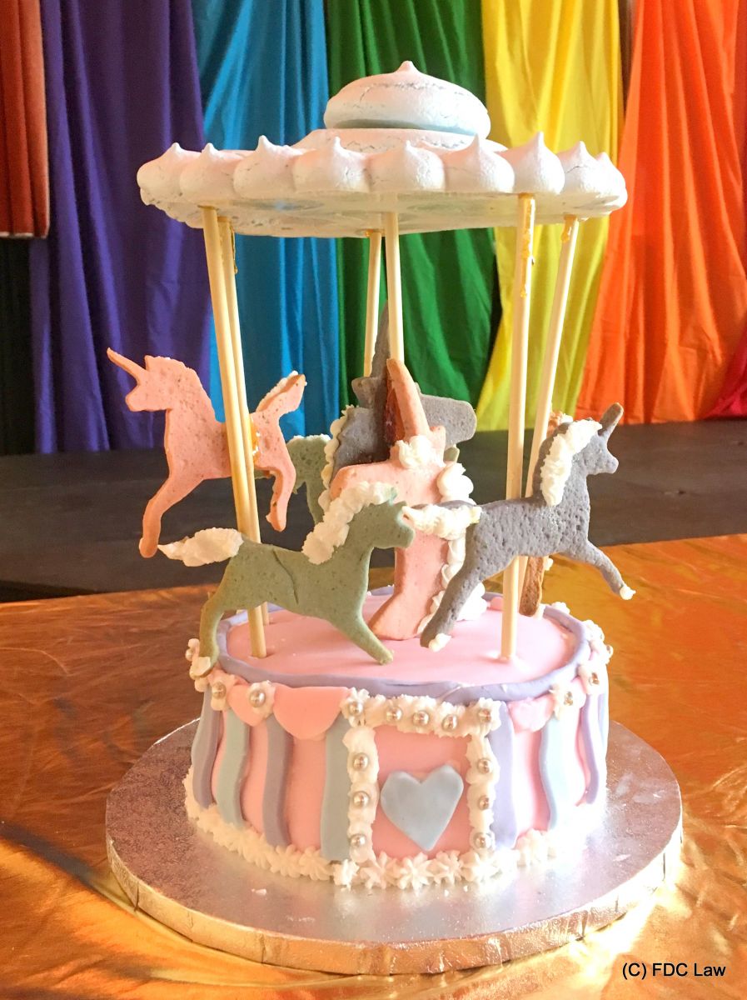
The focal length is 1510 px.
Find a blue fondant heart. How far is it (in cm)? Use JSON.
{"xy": [421, 803], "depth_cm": 73.8}
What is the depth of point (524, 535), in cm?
75.2
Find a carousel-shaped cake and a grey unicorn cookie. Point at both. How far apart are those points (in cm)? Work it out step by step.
Carousel-shaped cake: pixel (427, 651), depth ≈ 78.1 cm
Grey unicorn cookie: pixel (538, 519), depth ≈ 75.4 cm
Offset in the image plane ≈ 8.8 cm
Depth offset = 78.1 - 75.4 = 2.7 cm
Distance = √(offset in the image plane² + depth offset²) = √(8.8² + 2.7²) = 9.2 cm
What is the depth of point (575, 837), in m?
0.776
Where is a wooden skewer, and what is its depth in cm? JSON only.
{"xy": [516, 406], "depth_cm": 74.8}
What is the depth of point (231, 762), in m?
0.782
